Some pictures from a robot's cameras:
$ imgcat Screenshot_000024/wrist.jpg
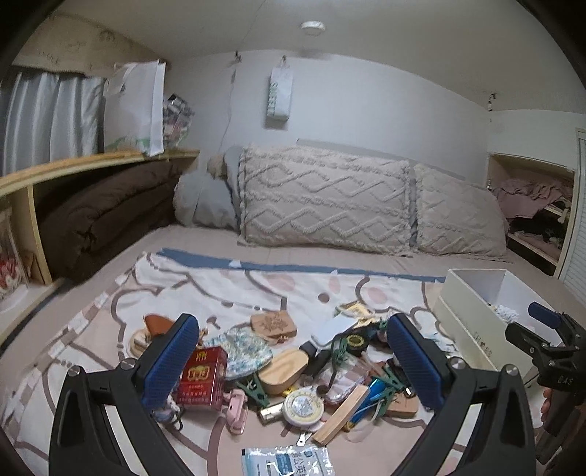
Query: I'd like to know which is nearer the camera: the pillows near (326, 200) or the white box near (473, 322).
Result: the white box
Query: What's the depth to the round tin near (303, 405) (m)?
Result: 0.231 metres
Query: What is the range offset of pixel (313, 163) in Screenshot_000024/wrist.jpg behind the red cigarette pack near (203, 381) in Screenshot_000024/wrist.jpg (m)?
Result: 0.552 metres
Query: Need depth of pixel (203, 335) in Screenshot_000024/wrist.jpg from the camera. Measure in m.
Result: 0.349 metres
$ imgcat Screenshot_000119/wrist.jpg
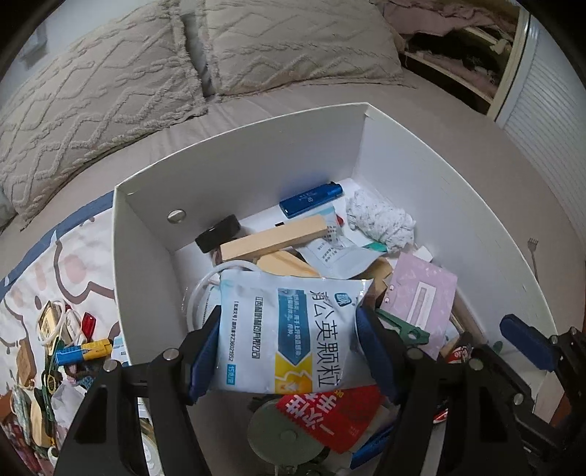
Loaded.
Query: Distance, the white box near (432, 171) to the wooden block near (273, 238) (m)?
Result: 0.161 metres
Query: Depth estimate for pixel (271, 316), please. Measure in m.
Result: 0.105 metres
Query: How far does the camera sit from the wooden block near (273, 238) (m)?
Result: 0.197 metres
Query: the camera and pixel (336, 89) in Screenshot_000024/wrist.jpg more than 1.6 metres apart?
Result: no
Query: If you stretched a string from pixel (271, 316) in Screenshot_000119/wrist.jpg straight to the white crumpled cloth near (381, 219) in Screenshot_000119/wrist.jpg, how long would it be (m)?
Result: 0.160 metres
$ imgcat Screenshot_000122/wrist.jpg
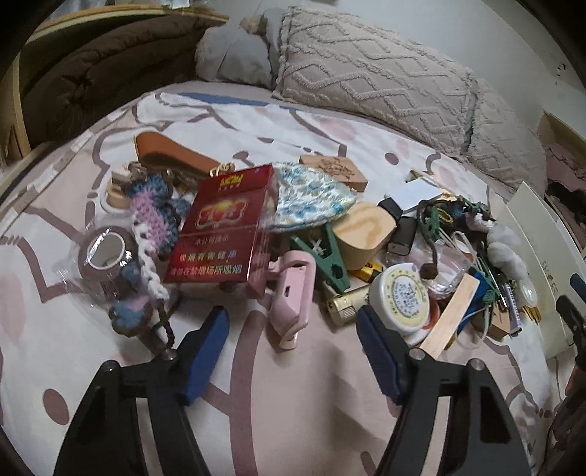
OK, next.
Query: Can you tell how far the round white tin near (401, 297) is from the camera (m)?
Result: 0.141 metres
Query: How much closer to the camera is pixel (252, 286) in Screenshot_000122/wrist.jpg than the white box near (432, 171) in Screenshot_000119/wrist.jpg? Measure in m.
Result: 0.064 metres
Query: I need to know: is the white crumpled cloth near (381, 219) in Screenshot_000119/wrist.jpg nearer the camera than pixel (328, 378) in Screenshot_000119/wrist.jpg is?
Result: no
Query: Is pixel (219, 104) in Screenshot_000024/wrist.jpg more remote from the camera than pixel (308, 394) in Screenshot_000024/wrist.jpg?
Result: yes
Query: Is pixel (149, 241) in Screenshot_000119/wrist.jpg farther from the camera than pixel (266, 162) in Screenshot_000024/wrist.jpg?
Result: no
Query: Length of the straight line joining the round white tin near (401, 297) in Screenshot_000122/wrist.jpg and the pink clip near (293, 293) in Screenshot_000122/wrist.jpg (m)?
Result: 0.079 metres
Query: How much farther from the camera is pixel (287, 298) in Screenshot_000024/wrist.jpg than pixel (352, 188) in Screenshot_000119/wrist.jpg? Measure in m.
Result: 0.190 metres
